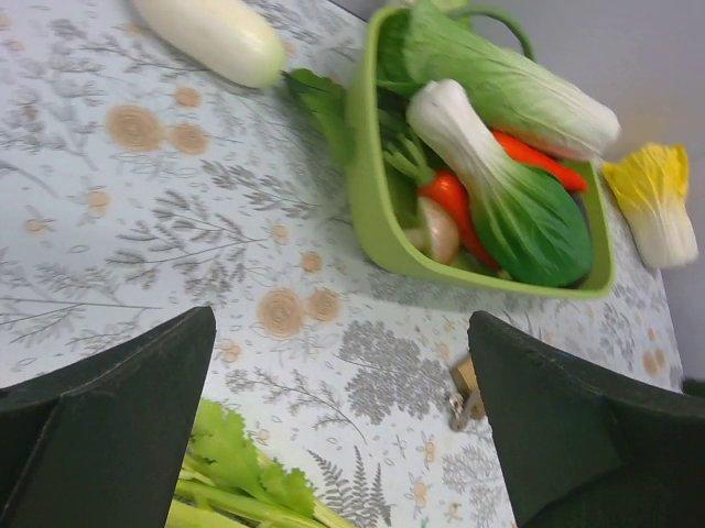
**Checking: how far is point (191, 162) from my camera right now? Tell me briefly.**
Point (191, 162) appears at a camera distance of 34.5 cm.

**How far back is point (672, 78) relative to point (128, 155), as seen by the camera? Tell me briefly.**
Point (672, 78) sits deeper in the scene than point (128, 155), by 29.3 cm.

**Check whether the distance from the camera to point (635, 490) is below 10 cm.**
Yes.

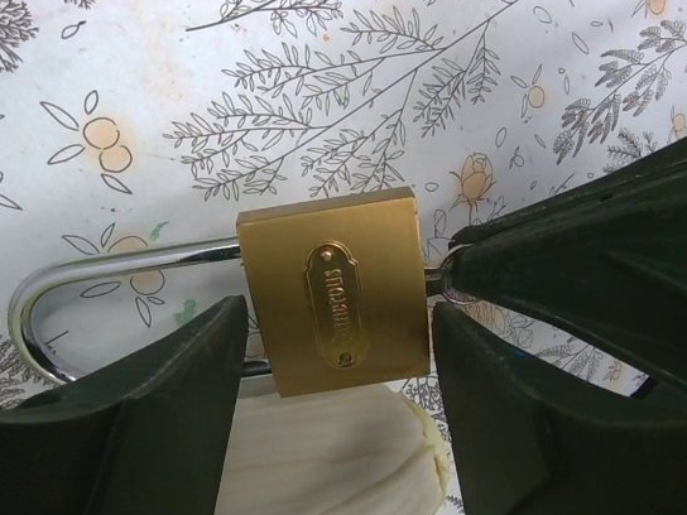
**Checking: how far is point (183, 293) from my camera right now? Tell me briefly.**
Point (183, 293) appears at a camera distance of 15.8 cm.

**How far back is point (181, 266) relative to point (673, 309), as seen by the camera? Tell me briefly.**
Point (181, 266) sits deeper in the scene than point (673, 309), by 4.1 cm.

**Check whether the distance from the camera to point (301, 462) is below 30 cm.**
Yes.

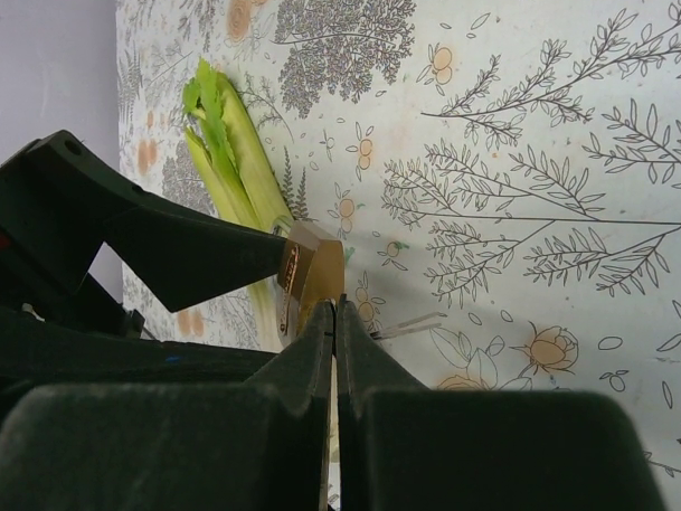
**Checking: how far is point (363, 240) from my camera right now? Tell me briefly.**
Point (363, 240) appears at a camera distance of 24.6 cm.

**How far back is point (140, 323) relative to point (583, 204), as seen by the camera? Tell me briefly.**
Point (140, 323) sits deeper in the scene than point (583, 204), by 6.4 cm.

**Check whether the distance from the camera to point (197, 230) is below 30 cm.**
Yes.

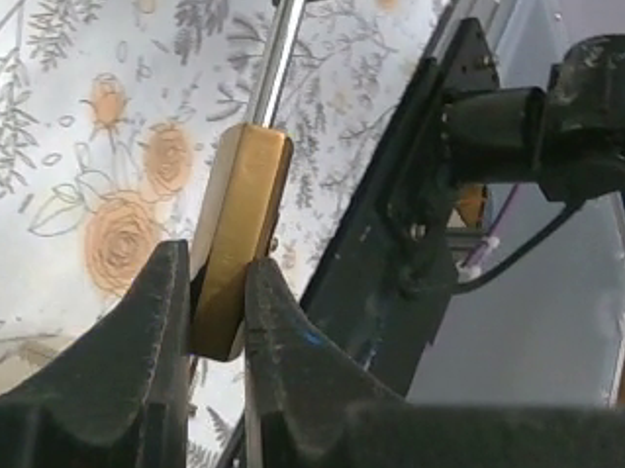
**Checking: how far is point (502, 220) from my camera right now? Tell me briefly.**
Point (502, 220) appears at a camera distance of 62.2 cm.

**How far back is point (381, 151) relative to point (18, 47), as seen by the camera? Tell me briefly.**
Point (381, 151) sits deeper in the scene than point (18, 47), by 21.3 cm.

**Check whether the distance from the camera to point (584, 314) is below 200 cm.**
Yes.

